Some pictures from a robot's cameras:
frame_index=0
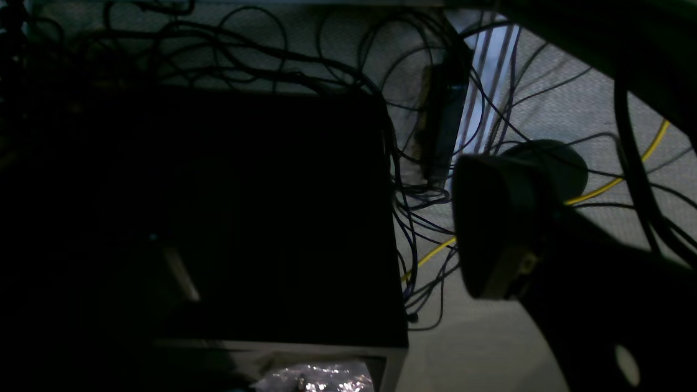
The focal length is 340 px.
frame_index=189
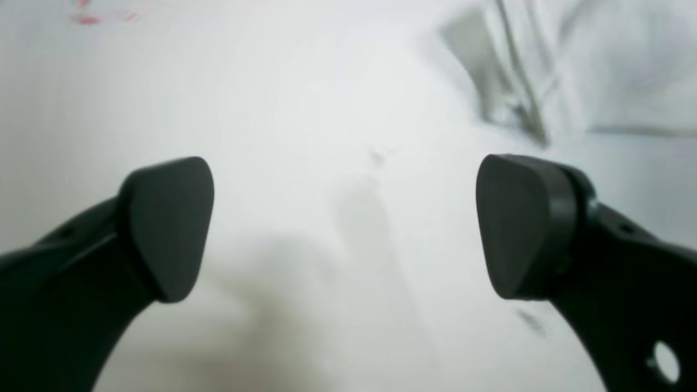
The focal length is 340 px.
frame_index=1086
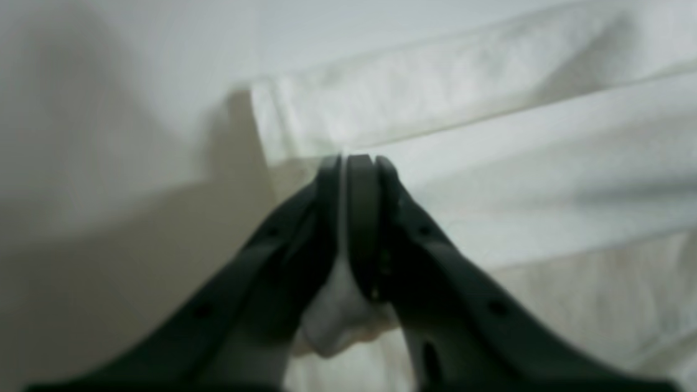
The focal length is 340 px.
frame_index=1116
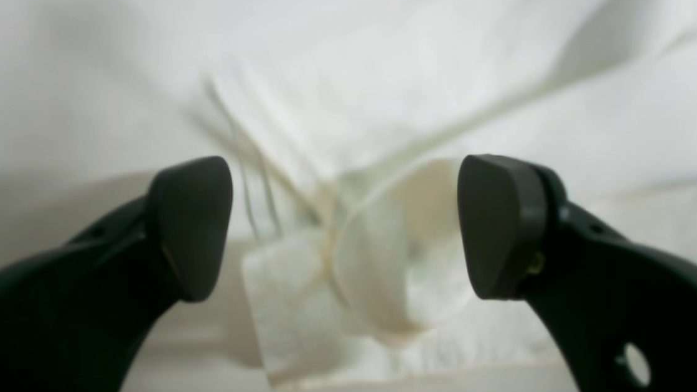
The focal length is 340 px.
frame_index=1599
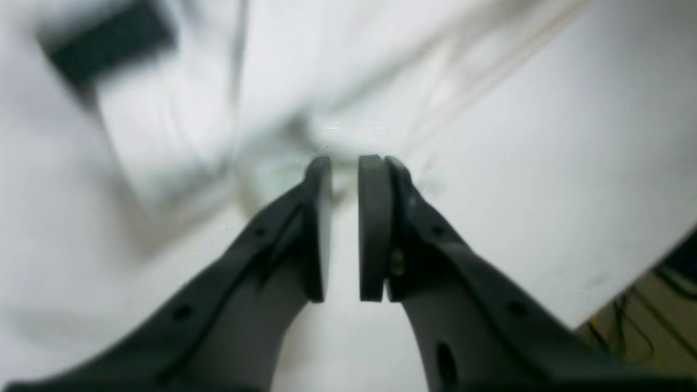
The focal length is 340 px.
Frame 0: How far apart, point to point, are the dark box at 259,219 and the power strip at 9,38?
about 50.4 cm
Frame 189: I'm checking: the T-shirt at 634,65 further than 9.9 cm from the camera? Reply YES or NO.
YES
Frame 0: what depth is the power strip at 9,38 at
about 50.5 cm
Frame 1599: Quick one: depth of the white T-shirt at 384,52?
about 15.7 cm
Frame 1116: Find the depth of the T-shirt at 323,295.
about 18.0 cm
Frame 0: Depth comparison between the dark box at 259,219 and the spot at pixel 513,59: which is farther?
the spot at pixel 513,59
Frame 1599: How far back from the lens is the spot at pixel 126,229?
about 17.6 cm
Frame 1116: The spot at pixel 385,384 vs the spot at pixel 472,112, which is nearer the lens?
the spot at pixel 472,112
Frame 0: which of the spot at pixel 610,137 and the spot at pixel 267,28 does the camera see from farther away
the spot at pixel 610,137
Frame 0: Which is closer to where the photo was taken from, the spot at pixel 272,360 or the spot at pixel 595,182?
the spot at pixel 272,360
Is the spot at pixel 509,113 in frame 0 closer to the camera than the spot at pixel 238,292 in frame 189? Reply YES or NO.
NO
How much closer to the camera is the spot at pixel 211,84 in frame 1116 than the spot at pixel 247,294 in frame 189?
3.3 cm
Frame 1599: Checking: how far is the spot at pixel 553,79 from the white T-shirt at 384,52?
about 7.7 cm
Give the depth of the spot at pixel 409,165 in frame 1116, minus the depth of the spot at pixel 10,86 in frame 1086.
-2.6 cm
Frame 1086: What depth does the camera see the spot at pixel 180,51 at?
about 17.6 cm
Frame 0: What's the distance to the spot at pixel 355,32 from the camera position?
about 57.5 cm
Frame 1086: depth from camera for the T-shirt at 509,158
about 16.2 cm
